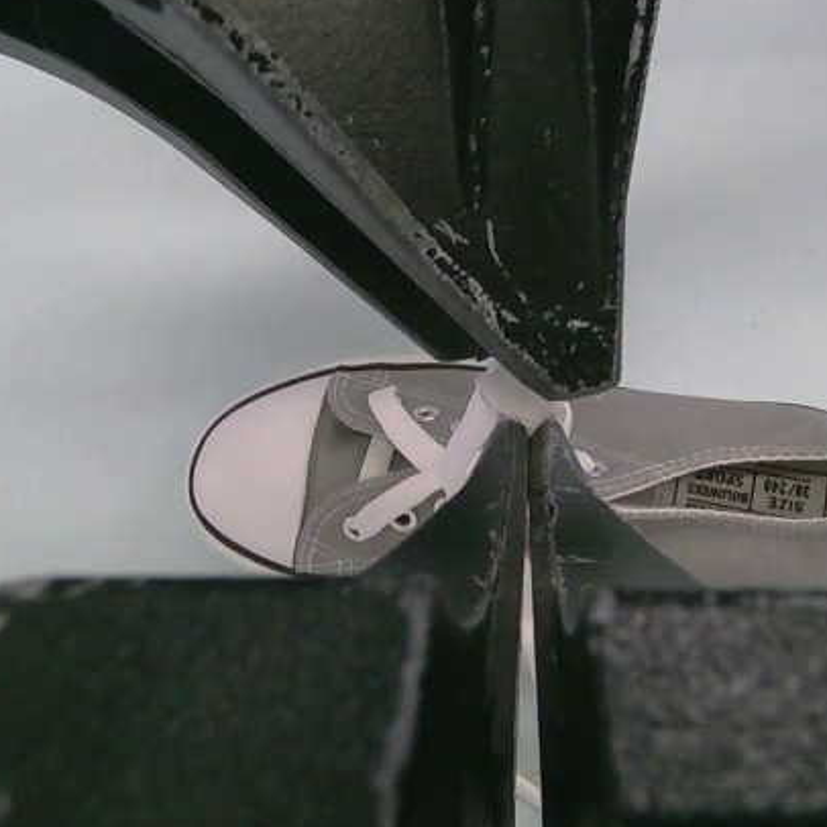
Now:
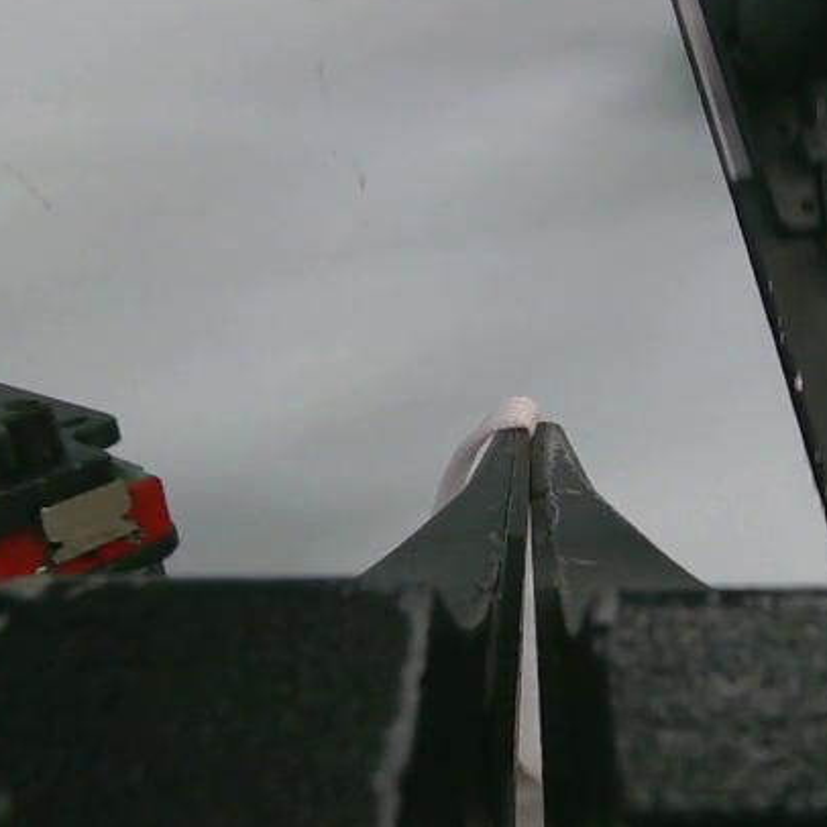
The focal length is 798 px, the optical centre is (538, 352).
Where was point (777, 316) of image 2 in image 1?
out of view
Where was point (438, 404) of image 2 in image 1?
[728, 198]
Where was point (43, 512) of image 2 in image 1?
moved
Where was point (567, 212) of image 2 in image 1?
out of view
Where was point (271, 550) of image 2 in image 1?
hidden
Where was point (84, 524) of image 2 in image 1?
moved
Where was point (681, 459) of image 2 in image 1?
out of view
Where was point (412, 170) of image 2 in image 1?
out of view
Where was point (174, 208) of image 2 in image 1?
hidden
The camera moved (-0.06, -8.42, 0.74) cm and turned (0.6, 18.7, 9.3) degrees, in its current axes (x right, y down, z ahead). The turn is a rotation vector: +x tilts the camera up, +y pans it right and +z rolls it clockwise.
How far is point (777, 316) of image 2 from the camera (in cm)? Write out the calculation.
Same point in image 1: out of view, so can't triangulate
Depth ≈ 34.8 cm
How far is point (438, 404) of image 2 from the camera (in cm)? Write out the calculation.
Same point in image 1: (728, 198)
Lens distortion: small
With the camera's turn undone = (728, 198) rotated by (-0.6, -18.7, -9.3) degrees = (439, 202)
Disparity in y = 202 - 404 = -202 px
Pixels from centre = 202 - 352 = -150 px
Depth = (focal length · move down - pixels from centre · move ahead) / disparity = (798 · (-8.42) - (-150) · 0.74) / (-202) = (-6719.16 - (-111)) / (-202) = -6608.16 / (-202) = 32.7 cm
